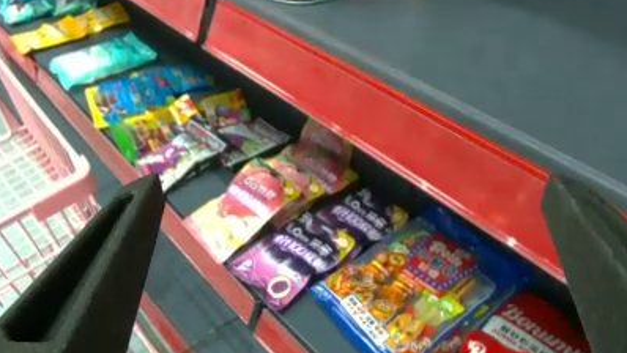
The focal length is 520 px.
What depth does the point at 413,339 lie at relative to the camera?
0.598 m

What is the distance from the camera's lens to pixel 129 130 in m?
0.968

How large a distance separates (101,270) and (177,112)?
3.154ft

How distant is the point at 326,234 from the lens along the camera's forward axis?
30.20 inches

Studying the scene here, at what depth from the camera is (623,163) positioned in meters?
0.246

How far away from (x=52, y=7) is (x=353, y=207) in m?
1.043

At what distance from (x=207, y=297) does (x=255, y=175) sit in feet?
1.569

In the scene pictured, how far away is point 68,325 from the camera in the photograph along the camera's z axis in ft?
0.265

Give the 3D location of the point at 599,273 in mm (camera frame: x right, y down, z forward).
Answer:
(57, 19, 102)

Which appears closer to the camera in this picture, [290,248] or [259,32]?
[259,32]

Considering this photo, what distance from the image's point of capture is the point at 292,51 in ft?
1.133

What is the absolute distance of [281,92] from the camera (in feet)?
1.161

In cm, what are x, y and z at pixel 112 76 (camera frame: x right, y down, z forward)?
(-44.0, -21.8, 115.6)

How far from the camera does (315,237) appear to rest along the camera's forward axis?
0.764m

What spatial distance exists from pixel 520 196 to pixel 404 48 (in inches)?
5.07

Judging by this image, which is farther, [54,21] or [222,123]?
[54,21]

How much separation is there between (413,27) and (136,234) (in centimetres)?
29.1

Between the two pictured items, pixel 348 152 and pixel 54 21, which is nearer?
pixel 348 152

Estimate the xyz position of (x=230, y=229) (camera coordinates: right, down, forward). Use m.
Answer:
(-0.124, 0.081, 0.782)

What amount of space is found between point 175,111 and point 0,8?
702 millimetres

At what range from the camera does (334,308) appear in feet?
2.116

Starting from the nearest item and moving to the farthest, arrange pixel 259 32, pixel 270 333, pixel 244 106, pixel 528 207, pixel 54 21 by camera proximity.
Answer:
pixel 528 207 → pixel 259 32 → pixel 270 333 → pixel 244 106 → pixel 54 21

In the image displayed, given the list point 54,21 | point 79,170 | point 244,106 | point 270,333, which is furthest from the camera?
point 54,21
